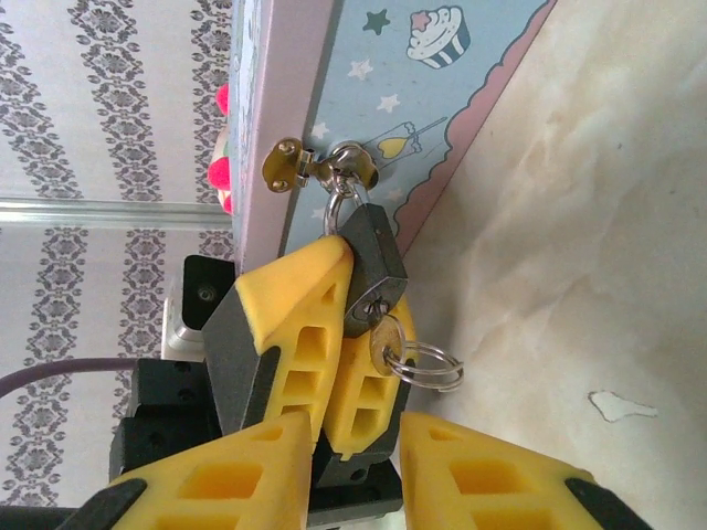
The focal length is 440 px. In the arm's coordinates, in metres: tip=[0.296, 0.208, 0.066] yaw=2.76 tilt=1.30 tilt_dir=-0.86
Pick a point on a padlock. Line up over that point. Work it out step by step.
Padlock: pixel (379, 278)
Going straight down, the gripper lands at: (569, 406)
Error right in the image ≈ -0.021 m
Error up in the image ≈ 0.033 m
Image right, in the arm's axes = (cos(yaw), sin(yaw)) = (cos(2.76), sin(2.76)) = (-0.928, 0.372)
Image up, in the arm's axes = (-sin(yaw), cos(yaw)) = (-0.372, -0.928)
Move = error right × image right + error up × image up = -0.021 × (-0.928, 0.372) + 0.033 × (-0.372, -0.928) = (0.007, -0.038) m
Goal = tip + move = (0.296, 0.208) + (0.007, -0.038) = (0.303, 0.170) m
Length of the move = √(0.007² + (-0.038)²) = 0.039 m
Lined up already (within 0.02 m)? 0.039 ≥ 0.02, so no
